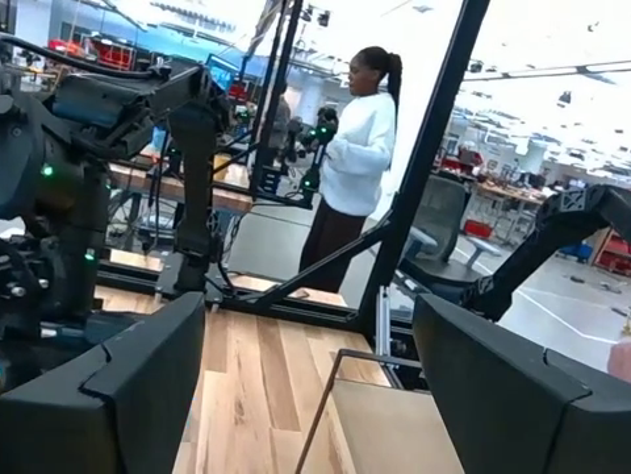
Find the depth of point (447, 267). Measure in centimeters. It's 290.3 centimeters away.
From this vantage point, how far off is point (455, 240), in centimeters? The camera is 292.8 centimeters from point (455, 240).
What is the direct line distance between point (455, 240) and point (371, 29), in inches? Best guess: 112.5 inches.
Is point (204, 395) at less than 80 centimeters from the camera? yes
